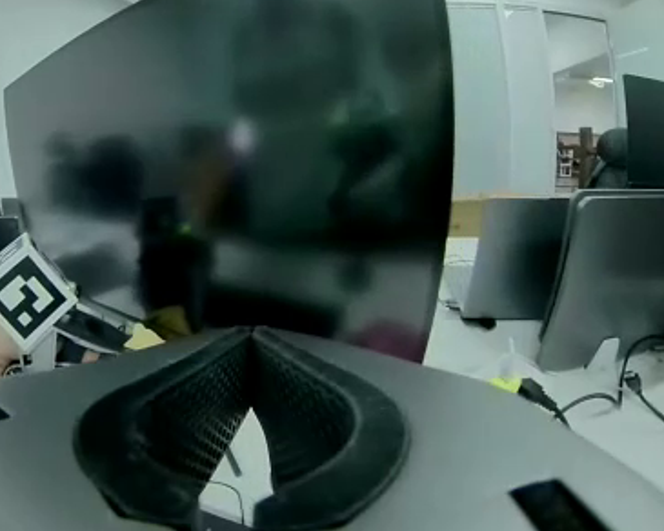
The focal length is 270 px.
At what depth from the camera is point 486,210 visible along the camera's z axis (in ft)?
1.361

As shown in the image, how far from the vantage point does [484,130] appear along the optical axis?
2270mm

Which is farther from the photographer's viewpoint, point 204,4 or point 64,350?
point 64,350

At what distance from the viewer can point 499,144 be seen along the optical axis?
2.314 meters

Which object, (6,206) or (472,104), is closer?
(6,206)

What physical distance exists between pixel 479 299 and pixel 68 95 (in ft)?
2.232

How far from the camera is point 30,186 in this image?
10.04 inches

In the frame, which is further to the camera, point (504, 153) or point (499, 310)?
point (504, 153)

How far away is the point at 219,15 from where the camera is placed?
13.0cm

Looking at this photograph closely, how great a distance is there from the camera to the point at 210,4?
0.413ft

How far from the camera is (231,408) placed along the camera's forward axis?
0.108 meters

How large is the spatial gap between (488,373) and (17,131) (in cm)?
80.6

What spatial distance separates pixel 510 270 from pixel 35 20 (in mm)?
3140

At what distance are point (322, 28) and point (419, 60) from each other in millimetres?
64

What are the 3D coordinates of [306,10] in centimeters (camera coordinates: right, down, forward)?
(-0.7, -15.9, 12.6)

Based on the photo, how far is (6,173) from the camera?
3.421ft

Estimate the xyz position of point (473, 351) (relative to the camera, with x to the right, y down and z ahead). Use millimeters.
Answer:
(227, 143, 449)

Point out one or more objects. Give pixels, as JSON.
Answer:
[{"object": "monitor", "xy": [266, 124]}]
